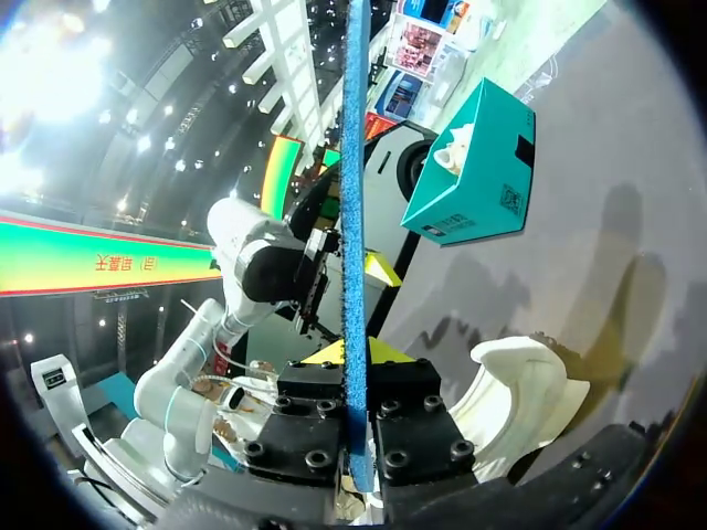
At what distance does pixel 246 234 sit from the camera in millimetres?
292

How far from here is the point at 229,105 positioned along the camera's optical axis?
4650 millimetres

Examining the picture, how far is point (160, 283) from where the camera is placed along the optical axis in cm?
456.9

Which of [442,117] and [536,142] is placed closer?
[536,142]

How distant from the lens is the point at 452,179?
68.4 centimetres

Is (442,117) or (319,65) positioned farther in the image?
(319,65)

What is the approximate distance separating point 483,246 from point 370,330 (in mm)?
2337

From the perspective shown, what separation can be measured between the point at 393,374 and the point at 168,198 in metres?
6.52

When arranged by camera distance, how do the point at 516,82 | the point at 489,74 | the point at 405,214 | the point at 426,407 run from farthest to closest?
the point at 489,74
the point at 516,82
the point at 405,214
the point at 426,407

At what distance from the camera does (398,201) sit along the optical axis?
2672 mm

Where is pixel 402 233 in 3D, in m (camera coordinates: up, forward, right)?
(0.243, 2.680, 0.507)

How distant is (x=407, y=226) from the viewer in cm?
64.1

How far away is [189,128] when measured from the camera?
4.02 m

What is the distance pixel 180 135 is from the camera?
3891 millimetres

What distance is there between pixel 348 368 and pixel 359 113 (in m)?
0.09

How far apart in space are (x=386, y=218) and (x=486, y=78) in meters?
2.33

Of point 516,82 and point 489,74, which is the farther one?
point 489,74

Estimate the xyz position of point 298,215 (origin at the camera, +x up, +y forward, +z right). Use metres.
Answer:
(0.448, 2.633, -0.695)

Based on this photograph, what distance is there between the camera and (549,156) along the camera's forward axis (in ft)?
0.90

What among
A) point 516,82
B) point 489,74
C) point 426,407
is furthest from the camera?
point 489,74

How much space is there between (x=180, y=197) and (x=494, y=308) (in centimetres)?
660.3

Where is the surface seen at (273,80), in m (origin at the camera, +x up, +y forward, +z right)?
(5.352, 5.366, -2.619)

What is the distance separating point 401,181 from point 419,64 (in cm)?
538.8
